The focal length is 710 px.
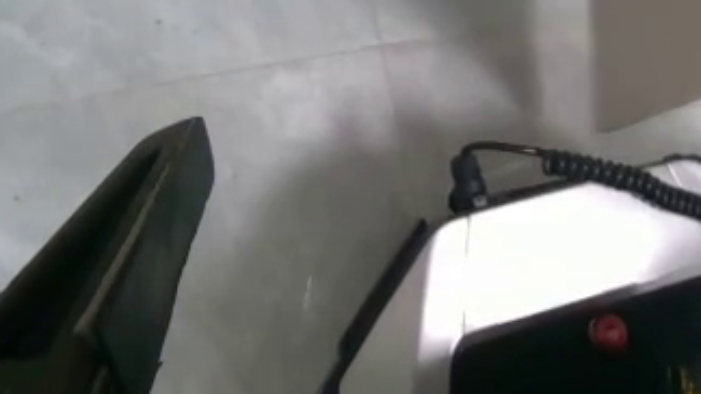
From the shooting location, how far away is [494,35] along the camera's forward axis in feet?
2.630

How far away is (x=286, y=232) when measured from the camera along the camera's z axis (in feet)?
2.519

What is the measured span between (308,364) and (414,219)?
0.192m

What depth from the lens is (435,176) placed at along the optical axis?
785mm

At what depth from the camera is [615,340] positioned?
529mm

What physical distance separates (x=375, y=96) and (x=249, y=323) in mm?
280

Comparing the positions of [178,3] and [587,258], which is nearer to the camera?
[587,258]

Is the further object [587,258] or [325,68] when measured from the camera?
[325,68]

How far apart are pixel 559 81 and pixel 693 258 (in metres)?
0.322

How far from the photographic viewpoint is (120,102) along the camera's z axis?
76.0 centimetres

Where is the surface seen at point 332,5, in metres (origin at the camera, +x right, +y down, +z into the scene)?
(-0.021, -0.214, 0.788)

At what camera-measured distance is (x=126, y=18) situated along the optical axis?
0.768 m

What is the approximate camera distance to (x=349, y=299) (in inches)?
30.26

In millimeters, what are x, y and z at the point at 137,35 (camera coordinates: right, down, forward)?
(-226, -171, 768)

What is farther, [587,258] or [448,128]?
[448,128]

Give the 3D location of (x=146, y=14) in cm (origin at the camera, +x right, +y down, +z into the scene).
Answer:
(-21.8, -19.5, 77.0)

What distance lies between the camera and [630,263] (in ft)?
1.775

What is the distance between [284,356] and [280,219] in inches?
5.68

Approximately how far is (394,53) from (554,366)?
407 millimetres

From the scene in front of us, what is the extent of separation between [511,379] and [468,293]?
2.87 inches

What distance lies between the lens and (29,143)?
747 millimetres
